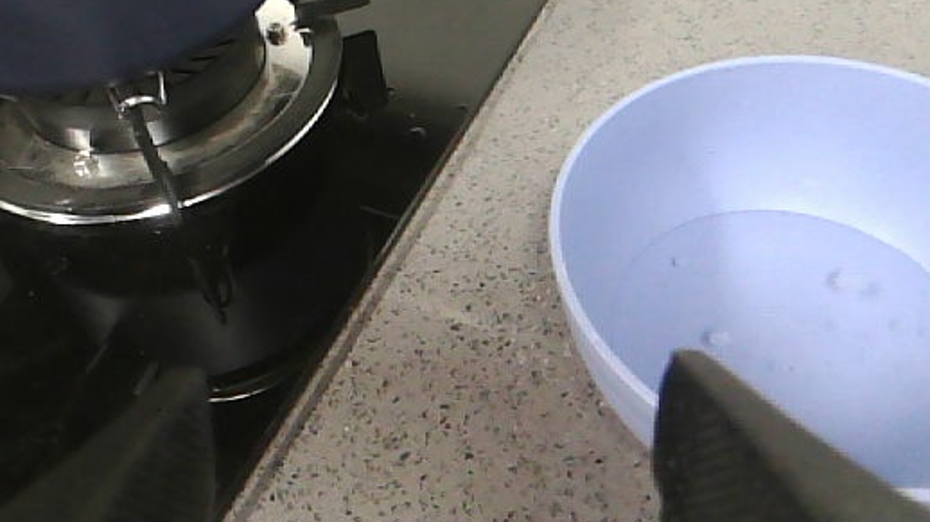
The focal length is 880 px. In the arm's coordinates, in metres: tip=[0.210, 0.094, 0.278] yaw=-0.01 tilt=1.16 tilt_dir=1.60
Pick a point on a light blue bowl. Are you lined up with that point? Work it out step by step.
Light blue bowl: at (787, 216)
Where the gripper would land, going straight down: below the picture
Offset right in the picture ~ 0.114 m
Offset up in the picture ~ 0.152 m
Picture right, in the arm's axes = (cos(yaw), sin(yaw)) = (cos(-0.01), sin(-0.01)) = (1.000, -0.010)
Picture up, in the arm's axes = (-sin(yaw), cos(yaw)) = (0.010, 1.000)
Move = offset right * picture right + offset up * picture up = 0.114 * (1.000, -0.010) + 0.152 * (0.010, 1.000) = (0.116, 0.151) m
New position = tip + move = (0.210, 0.094) + (0.116, 0.151) = (0.326, 0.245) m
Length of the move = sqrt(0.116**2 + 0.151**2) = 0.190 m
Lined up (within 0.02 m)? 0.190 >= 0.02, so no
